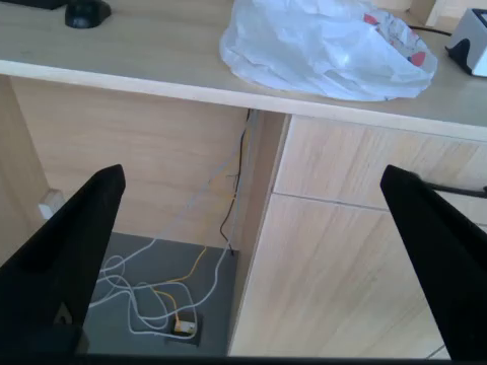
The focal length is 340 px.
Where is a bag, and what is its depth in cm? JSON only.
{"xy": [323, 46], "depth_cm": 31.9}
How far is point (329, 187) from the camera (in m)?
0.463
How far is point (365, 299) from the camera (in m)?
0.647
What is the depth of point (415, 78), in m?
0.317
